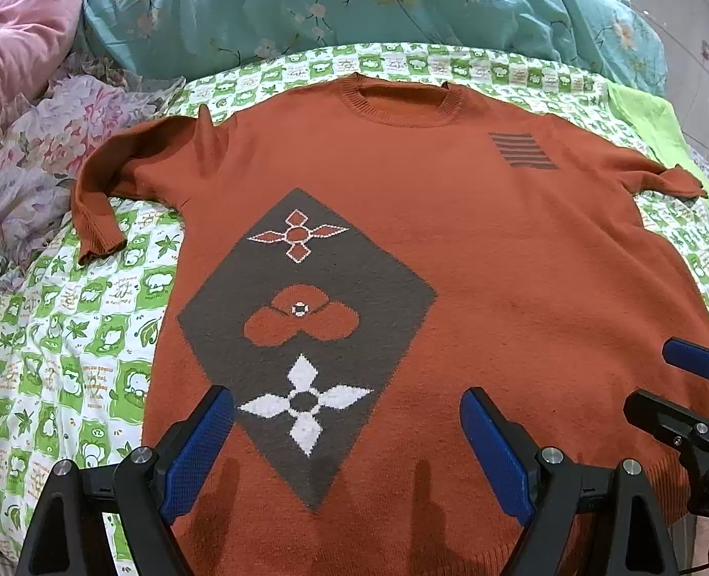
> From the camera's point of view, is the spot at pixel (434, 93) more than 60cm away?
no
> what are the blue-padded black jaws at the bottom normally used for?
They're gripper fingers, used for grasping and moving objects.
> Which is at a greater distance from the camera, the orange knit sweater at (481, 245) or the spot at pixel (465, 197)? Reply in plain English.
Of the pair the orange knit sweater at (481, 245) and the spot at pixel (465, 197), the one farther out is the spot at pixel (465, 197).
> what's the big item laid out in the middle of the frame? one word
Sweater
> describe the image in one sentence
An orange knit sweater with a dark diamond panel of flower motifs lies spread on a green and white patterned sheet, with black and blue gripper jaws in the foreground.
